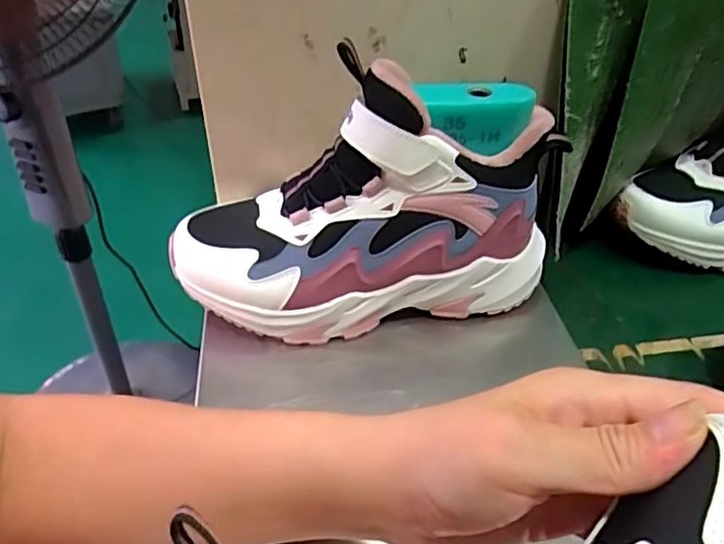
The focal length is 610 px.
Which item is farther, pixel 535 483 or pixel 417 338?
pixel 417 338

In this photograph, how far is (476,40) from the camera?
15.08 inches

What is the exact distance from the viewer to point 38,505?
26.0 centimetres

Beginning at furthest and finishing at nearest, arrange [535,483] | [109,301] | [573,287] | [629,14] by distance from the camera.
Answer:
[109,301] → [573,287] → [629,14] → [535,483]

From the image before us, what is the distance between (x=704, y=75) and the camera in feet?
1.394

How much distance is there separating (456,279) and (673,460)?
213 millimetres

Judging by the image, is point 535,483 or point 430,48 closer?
point 535,483

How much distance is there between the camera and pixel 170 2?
2165mm

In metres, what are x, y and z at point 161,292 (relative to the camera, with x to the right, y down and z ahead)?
(-0.376, 0.039, 1.146)

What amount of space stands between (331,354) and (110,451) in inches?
6.30

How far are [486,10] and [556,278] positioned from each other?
0.719ft

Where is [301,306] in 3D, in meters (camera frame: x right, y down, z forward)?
(-0.037, 0.021, 0.373)

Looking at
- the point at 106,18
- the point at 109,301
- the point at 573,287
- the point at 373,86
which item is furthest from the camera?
the point at 109,301

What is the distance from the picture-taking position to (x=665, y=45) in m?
0.394

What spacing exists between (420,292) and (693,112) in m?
0.255

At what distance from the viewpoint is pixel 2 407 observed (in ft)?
0.928

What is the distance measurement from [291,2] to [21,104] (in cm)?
52.9

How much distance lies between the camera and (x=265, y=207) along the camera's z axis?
1.279 ft

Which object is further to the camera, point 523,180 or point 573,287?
point 573,287

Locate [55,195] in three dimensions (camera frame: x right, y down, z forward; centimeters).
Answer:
(-44.6, -11.1, 88.9)

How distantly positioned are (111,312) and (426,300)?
2.808 ft

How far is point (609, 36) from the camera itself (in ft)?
1.266

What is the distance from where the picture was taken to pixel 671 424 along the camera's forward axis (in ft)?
0.613
